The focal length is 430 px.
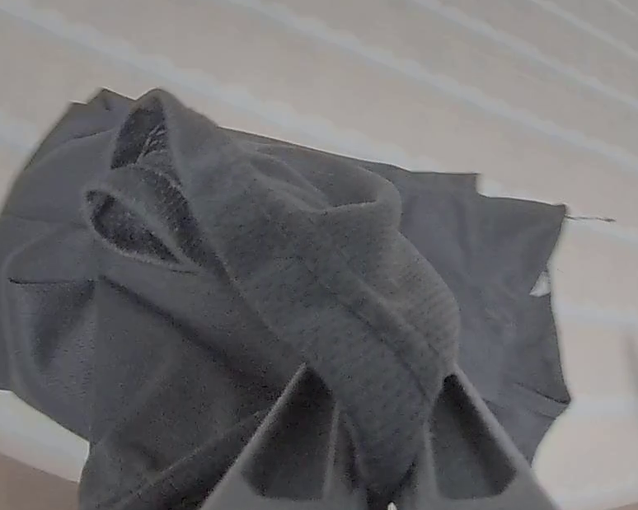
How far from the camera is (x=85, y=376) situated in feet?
0.664

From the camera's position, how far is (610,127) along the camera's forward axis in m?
0.353

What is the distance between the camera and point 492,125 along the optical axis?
31.5 cm

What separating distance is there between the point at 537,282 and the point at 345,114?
0.189 m

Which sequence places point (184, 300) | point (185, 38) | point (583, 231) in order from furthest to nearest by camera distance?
point (583, 231) → point (185, 38) → point (184, 300)

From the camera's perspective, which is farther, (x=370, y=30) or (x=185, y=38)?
(x=370, y=30)

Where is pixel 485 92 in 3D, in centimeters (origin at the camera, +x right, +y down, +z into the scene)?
(13.9, -13.0, 31.9)

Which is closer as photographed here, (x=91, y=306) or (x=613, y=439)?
(x=91, y=306)

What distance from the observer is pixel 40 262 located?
0.197 meters

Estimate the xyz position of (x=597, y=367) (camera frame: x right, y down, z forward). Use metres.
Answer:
(0.220, 0.105, 0.316)

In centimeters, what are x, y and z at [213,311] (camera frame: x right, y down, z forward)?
(-4.7, 2.7, 19.9)

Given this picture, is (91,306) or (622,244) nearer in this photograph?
(91,306)

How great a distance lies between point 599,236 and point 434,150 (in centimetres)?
17.7

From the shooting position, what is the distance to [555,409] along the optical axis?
29.4 cm

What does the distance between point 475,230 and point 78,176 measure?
0.794ft

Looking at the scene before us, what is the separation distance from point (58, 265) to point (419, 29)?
0.995 feet

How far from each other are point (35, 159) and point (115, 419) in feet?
0.496

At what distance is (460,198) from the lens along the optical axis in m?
0.279

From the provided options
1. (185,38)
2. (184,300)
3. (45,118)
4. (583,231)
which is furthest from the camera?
(583,231)

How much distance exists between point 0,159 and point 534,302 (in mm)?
367

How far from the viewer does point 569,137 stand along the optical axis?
33.6 cm

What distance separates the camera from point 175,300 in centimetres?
19.9

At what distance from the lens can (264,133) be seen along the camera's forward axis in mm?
270
